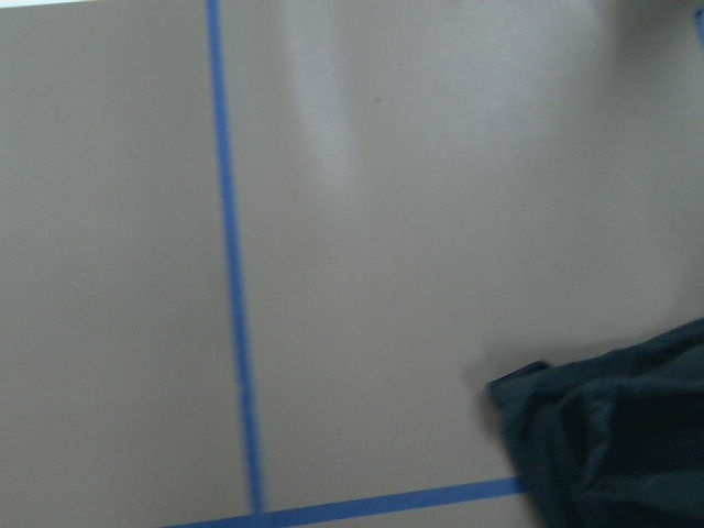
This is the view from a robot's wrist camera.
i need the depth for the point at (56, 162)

Approx. 37.7 cm

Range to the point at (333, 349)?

Approx. 34.3 cm

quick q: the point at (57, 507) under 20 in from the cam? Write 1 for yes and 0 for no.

1

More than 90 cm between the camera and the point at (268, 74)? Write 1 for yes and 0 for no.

0

